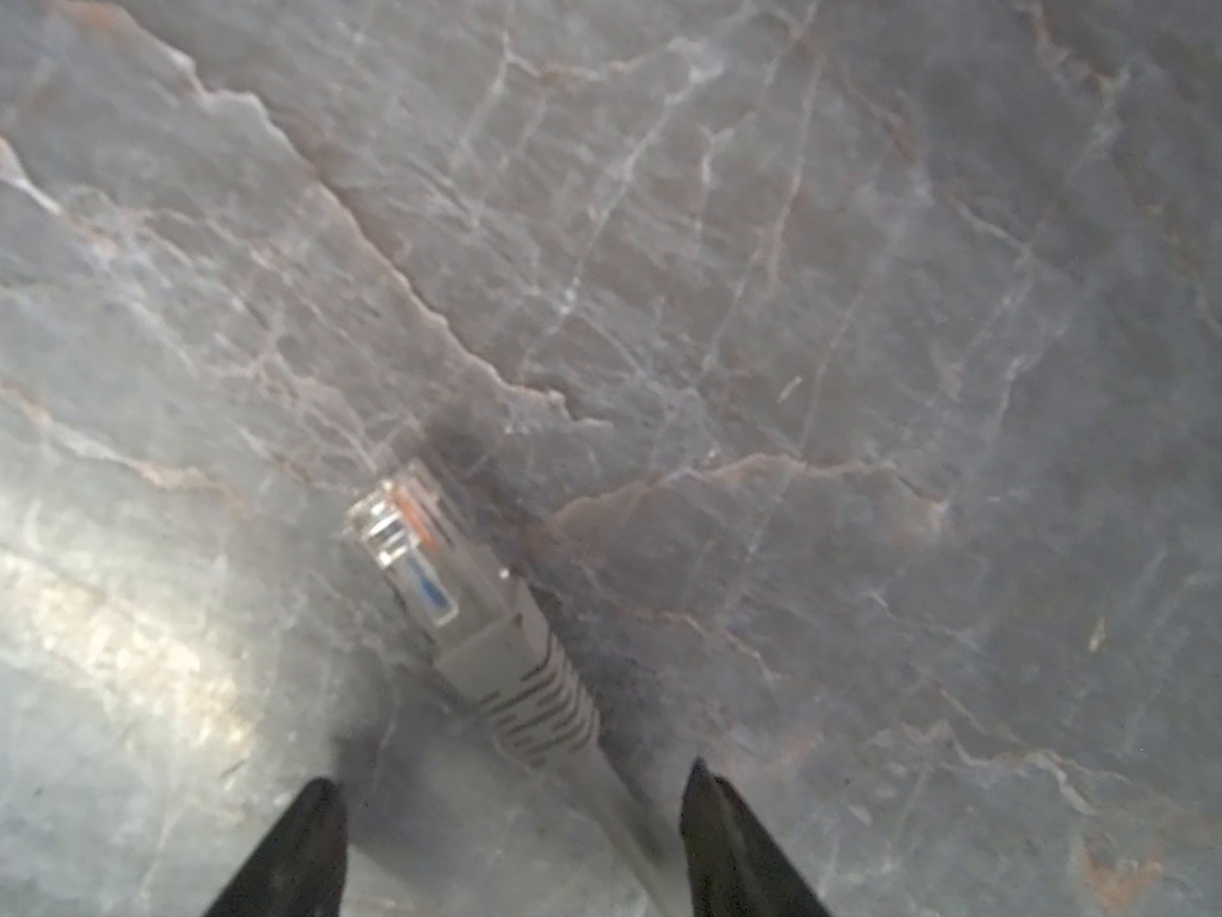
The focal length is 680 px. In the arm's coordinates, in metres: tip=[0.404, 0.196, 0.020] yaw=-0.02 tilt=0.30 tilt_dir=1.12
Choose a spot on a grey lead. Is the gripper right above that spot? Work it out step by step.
Grey lead: at (606, 801)
Where the gripper would land: (501, 780)
Offset right in the image ≈ 0.015 m
Offset up in the image ≈ -0.002 m
Image right, in the arm's axes = (cos(yaw), sin(yaw)) = (cos(-0.02), sin(-0.02)) = (1.000, -0.020)
Image up, in the arm's axes = (-sin(yaw), cos(yaw)) = (0.020, 1.000)
Move = offset right · image right + offset up · image up = 0.015 · (1.000, -0.020) + (-0.002) · (0.020, 1.000) = (0.015, -0.002) m
New position = tip + move = (0.404, 0.196) + (0.015, -0.002) = (0.419, 0.194) m
Distance to move = √(0.015² + (-0.002)²) = 0.015 m
Lined up (within 0.02 m)? 0.015 < 0.02, so yes
